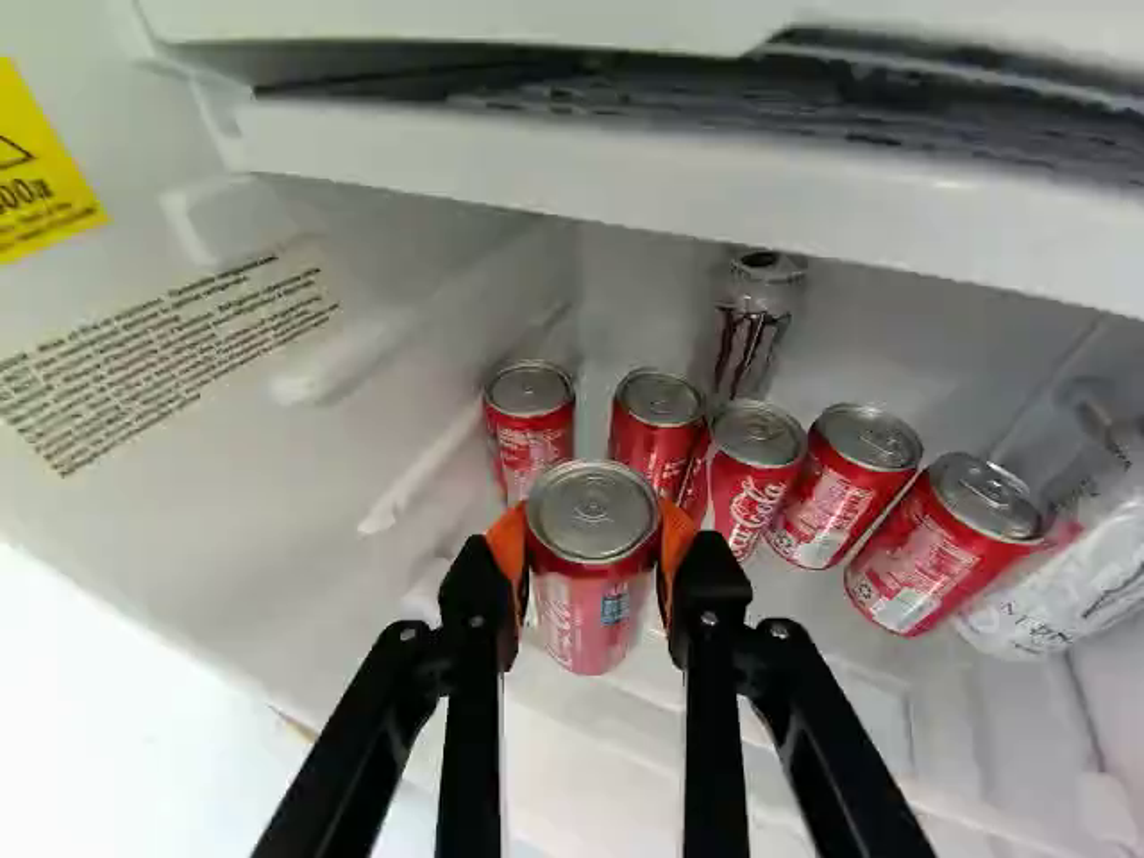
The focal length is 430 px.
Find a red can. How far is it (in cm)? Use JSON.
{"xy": [967, 519], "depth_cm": 19.9}
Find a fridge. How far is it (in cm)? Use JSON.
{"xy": [335, 206], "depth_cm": 15.0}
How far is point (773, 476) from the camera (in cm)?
22.0
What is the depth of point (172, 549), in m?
0.13
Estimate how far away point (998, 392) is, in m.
0.33
